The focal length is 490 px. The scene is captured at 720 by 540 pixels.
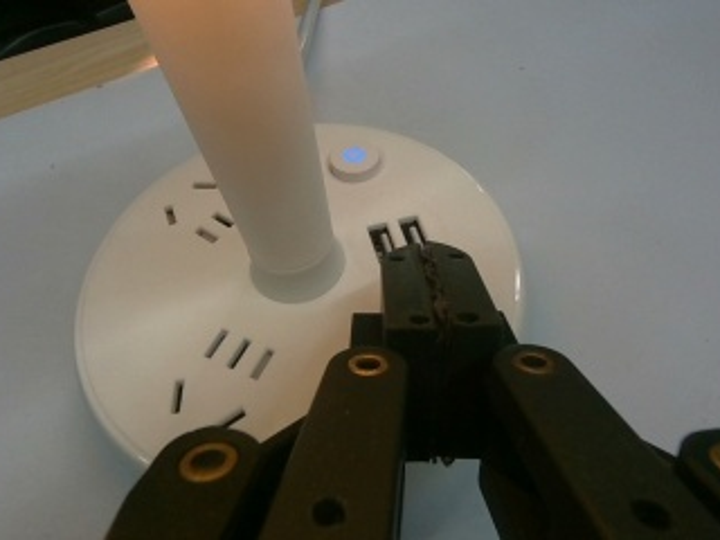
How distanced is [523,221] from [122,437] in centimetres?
13.4

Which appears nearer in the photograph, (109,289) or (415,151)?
(109,289)

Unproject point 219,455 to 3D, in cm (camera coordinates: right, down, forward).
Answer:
(-1.7, 2.3, 6.1)

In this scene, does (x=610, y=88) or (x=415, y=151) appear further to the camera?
(x=610, y=88)

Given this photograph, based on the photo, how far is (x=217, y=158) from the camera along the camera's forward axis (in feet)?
0.297

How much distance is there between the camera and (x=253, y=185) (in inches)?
3.70

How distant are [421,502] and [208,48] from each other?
108mm

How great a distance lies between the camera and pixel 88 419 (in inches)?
5.46

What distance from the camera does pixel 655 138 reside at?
0.185m

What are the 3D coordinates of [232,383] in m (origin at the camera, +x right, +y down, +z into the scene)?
(-0.028, 0.025, 0.110)

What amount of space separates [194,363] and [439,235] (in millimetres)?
69

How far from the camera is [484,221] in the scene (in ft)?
0.432

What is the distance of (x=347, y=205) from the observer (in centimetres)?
13.8

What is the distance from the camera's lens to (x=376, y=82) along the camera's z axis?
0.720 feet

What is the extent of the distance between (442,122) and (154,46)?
145 millimetres

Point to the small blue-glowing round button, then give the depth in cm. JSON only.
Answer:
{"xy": [356, 158], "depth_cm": 14.6}

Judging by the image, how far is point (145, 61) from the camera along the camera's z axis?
0.271 meters

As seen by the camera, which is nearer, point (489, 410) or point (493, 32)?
point (489, 410)
